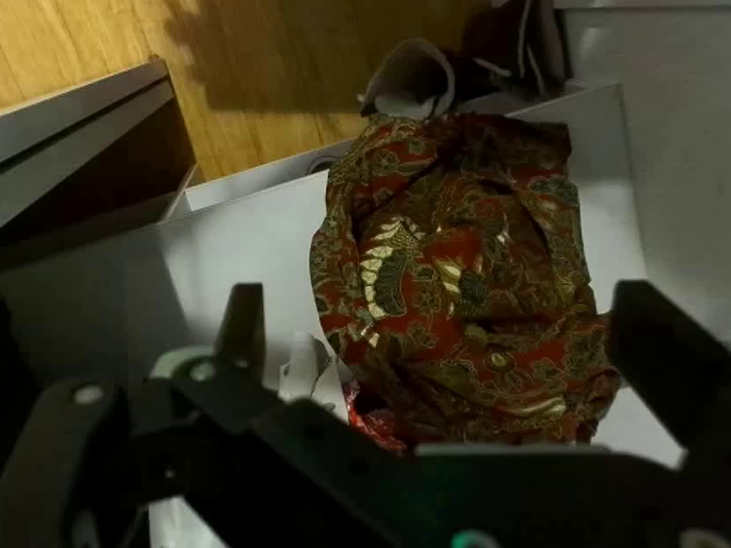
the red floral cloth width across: 34.0cm
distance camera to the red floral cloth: 75.4cm
